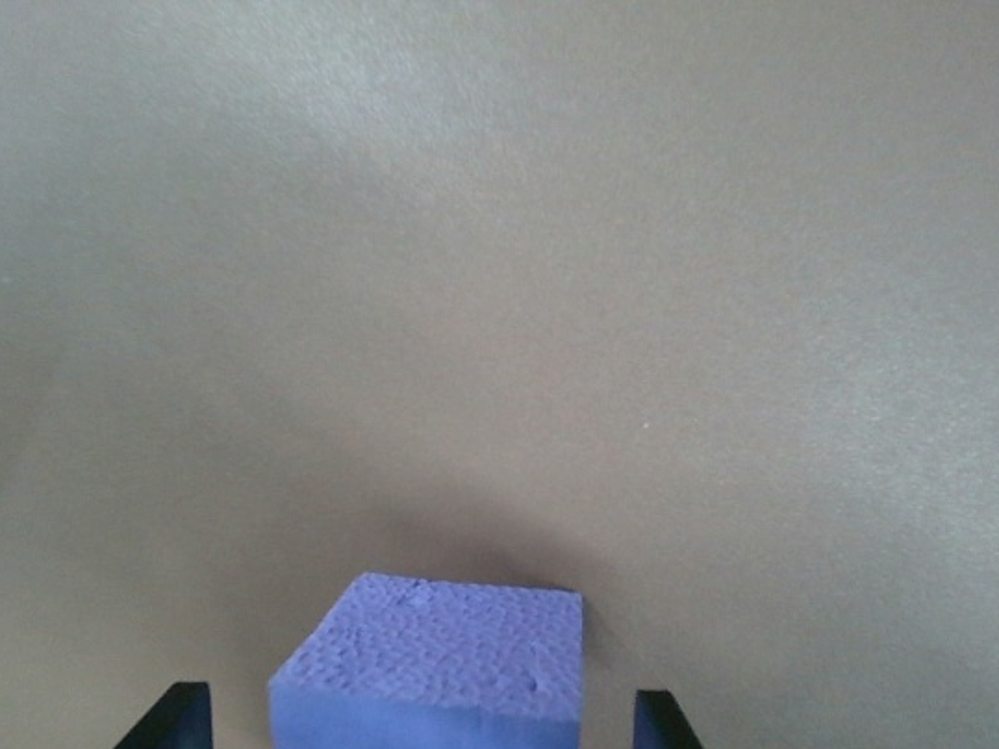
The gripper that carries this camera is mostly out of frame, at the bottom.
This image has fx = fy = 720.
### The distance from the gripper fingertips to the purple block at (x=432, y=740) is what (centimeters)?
3.9 cm

